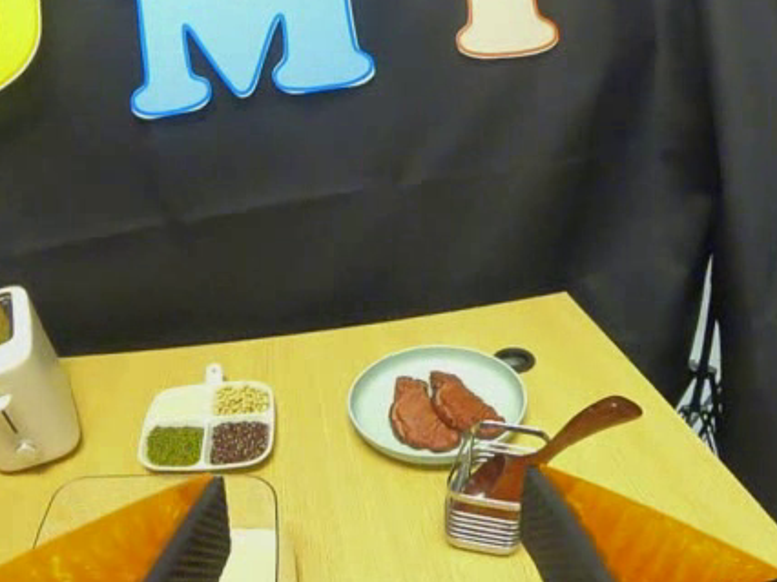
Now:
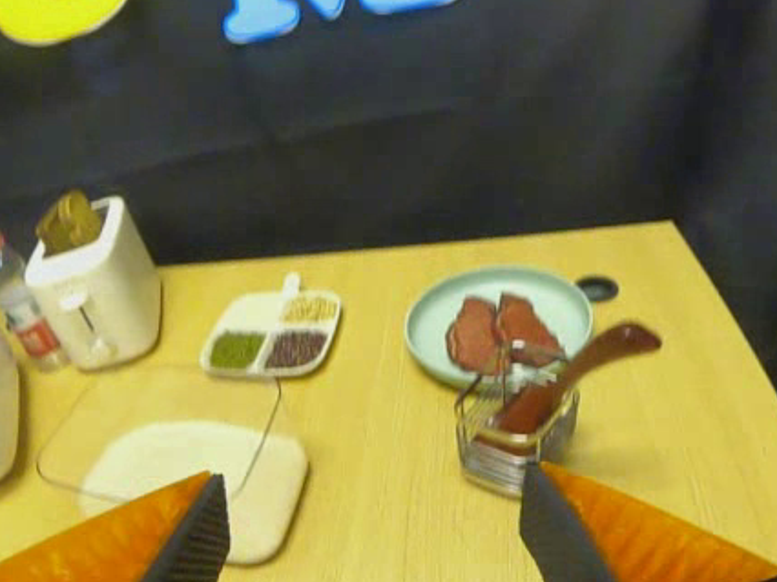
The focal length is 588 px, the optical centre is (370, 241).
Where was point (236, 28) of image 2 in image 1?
[143, 102]
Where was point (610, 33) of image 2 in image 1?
[509, 117]
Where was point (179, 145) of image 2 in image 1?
[77, 226]
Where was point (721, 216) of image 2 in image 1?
[605, 283]
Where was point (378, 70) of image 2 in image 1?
[286, 151]
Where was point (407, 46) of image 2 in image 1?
[316, 128]
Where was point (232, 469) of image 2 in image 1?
hidden
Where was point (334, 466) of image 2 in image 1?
[312, 551]
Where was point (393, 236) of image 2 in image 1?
[294, 315]
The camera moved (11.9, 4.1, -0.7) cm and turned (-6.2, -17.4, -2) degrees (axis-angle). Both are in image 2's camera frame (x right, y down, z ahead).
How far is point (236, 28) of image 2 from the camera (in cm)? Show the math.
Match in image 1: (143, 102)
Lens distortion: too large to triangulate
Depth ≈ 75.3 cm
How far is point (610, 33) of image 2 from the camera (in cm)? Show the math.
Match in image 1: (509, 117)
Lens distortion: too large to triangulate
Depth ≈ 71.2 cm
